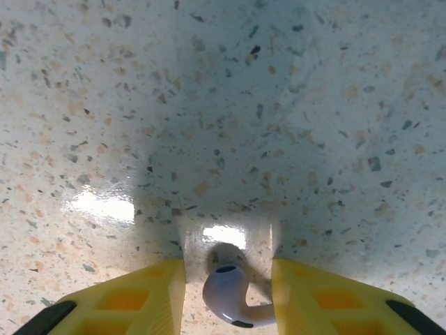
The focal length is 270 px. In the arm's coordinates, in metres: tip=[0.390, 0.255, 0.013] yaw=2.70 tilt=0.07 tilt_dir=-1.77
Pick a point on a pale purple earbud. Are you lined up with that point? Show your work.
Pale purple earbud: at (226, 296)
Where the gripper would land: (228, 271)
Offset right in the picture ≈ 0.000 m
Offset up in the picture ≈ 0.000 m
Picture right, in the arm's axes = (cos(yaw), sin(yaw)) = (cos(2.70), sin(2.70)) = (-0.904, 0.427)
Picture up, in the arm's axes = (-sin(yaw), cos(yaw)) = (-0.427, -0.904)
Move = offset right · picture right + offset up · picture up = 0.000 · (-0.904, 0.427) + 0.000 · (-0.427, -0.904) = (0.000, 0.000) m
Target = tip + move = (0.390, 0.255) + (0.000, 0.000) = (0.390, 0.255) m
Distance to move = √(0.000² + 0.000²) = 0.000 m
Lined up (within 0.02 m)? 0.000 < 0.02, so yes
